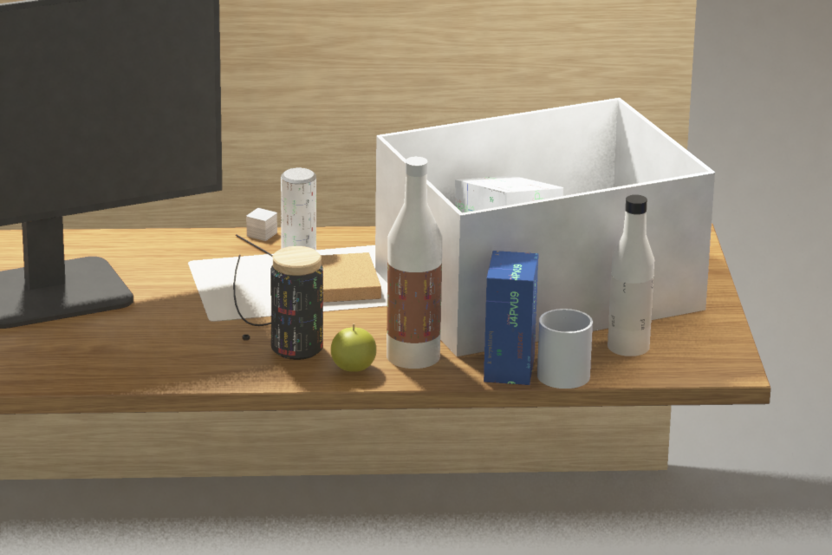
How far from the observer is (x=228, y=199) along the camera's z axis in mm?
4770

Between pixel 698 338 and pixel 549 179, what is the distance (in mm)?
391

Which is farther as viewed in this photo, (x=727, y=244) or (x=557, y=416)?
(x=727, y=244)

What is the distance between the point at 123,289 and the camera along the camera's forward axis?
4.192 meters

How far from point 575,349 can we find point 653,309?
0.822 ft

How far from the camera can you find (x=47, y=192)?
4.119m

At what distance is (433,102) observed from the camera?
4.715 m

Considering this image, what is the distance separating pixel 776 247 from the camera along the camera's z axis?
19.306 feet

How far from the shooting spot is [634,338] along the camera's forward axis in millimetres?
4035

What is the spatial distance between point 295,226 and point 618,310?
1.786 ft

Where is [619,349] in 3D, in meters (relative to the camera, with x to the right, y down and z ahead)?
(0.288, 0.101, 4.046)

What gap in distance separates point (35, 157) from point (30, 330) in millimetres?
249

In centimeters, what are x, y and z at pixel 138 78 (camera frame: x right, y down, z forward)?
(-40.0, -28.6, 410.3)

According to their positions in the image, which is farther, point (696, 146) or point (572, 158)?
point (696, 146)

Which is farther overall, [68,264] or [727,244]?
[727,244]

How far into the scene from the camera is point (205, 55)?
162.67 inches

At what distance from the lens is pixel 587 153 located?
4.342m
